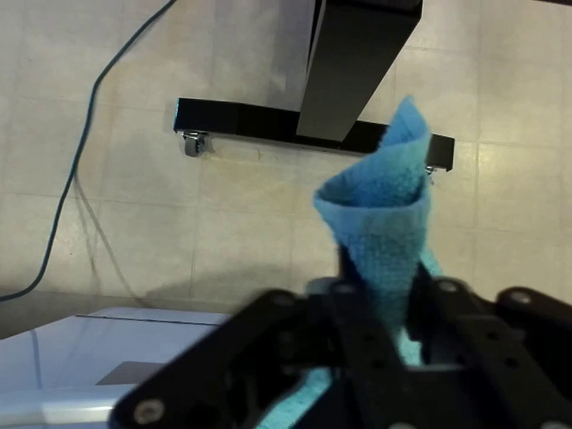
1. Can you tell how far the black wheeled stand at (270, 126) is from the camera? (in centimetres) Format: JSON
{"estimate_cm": 94.2}
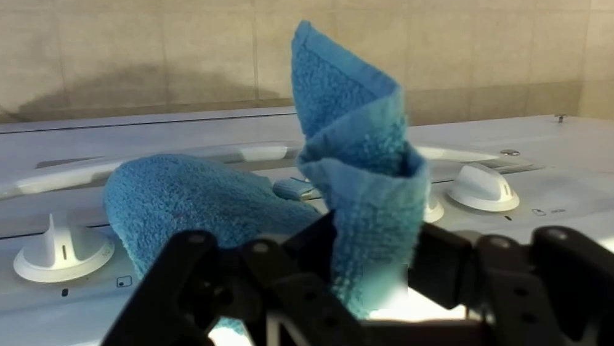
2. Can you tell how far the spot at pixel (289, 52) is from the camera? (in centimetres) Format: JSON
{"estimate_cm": 119.5}
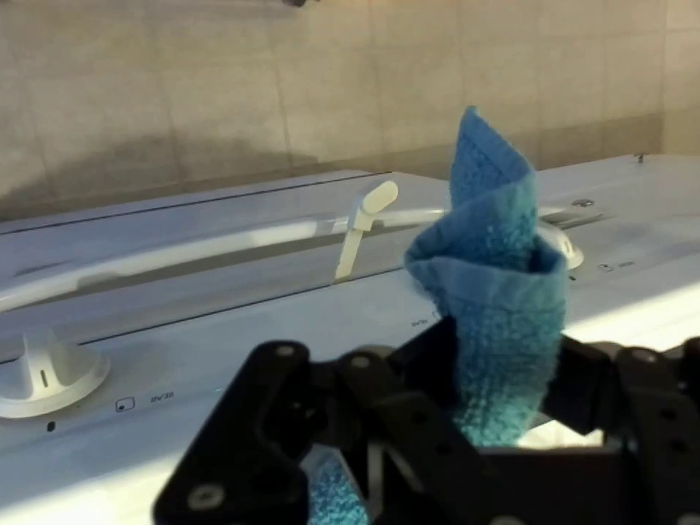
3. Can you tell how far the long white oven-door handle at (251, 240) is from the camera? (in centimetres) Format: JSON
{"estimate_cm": 39.7}
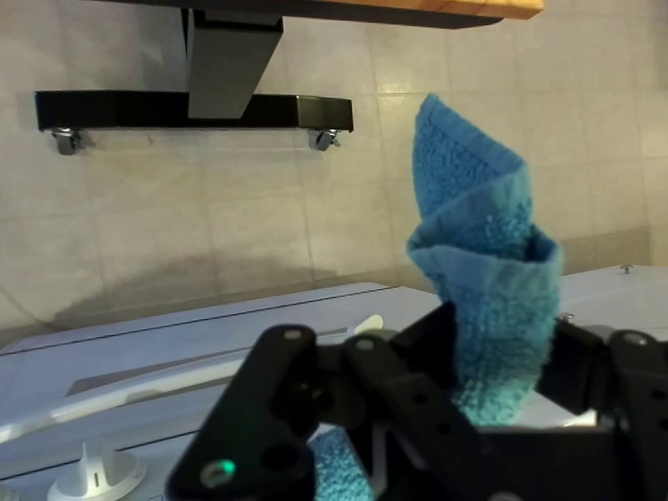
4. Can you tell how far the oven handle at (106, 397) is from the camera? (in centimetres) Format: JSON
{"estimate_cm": 43.9}
